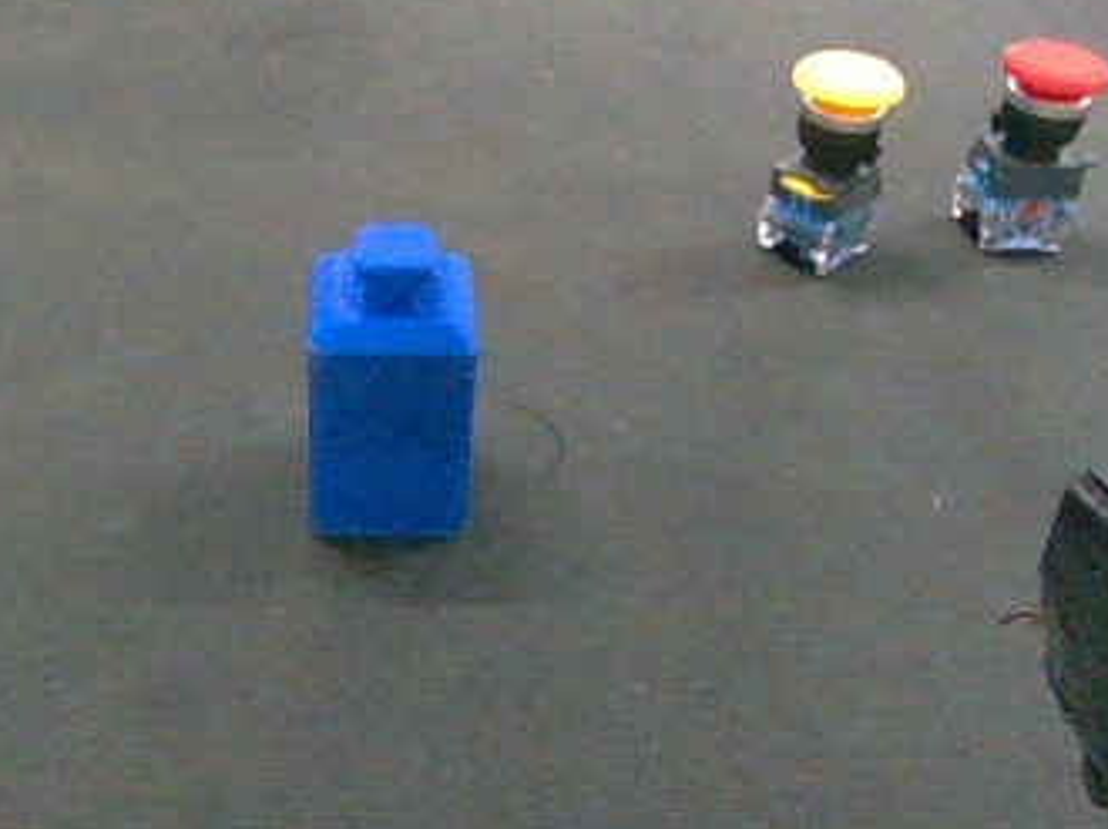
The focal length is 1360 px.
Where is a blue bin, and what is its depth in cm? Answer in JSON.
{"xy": [394, 354], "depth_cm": 35.9}
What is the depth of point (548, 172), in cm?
58.6
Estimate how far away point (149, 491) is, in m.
0.416
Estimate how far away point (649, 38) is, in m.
0.717
